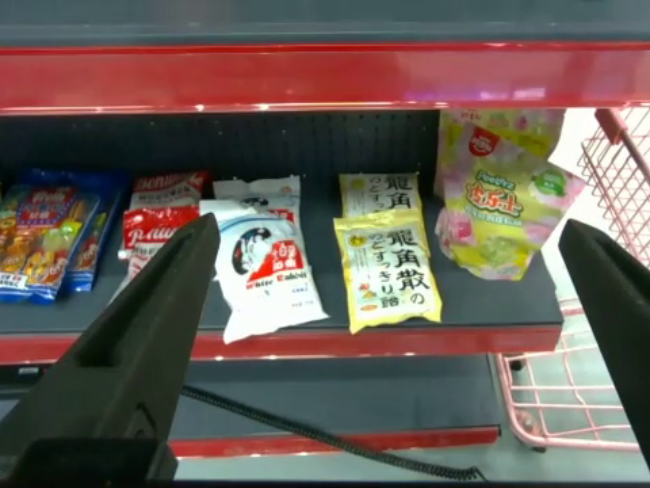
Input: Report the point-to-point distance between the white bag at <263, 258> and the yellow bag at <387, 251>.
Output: 17.6cm
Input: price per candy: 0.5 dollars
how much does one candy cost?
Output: one candy costs 0.5 dollars.
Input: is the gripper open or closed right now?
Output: wide open
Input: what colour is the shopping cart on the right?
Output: pink
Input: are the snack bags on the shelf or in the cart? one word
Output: shelf
